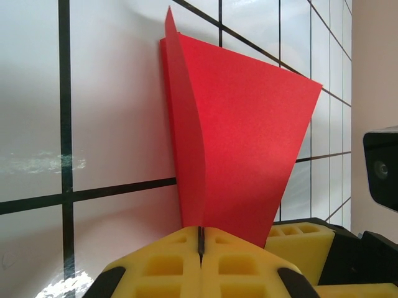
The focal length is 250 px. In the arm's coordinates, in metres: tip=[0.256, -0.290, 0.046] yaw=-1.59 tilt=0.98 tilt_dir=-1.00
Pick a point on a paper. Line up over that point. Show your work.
Paper: pixel (249, 142)
Spot straight below the gripper: (140, 222)
Error right in the image ≈ 0.035 m
Error up in the image ≈ 0.039 m
Image right, in the arm's axes = (cos(yaw), sin(yaw)) = (cos(-1.59), sin(-1.59)) = (-0.019, -1.000)
Image up, in the arm's axes = (-sin(yaw), cos(yaw)) = (1.000, -0.019)
Move = error right * image right + error up * image up = 0.035 * (-0.019, -1.000) + 0.039 * (1.000, -0.019) = (0.038, -0.036) m
Target = tip + move = (0.256, -0.290) + (0.038, -0.036) = (0.294, -0.326) m
Distance to move = sqrt(0.038^2 + (-0.036)^2) = 0.052 m
Lined up already (within 0.02 m)? 0.052 >= 0.02, so no
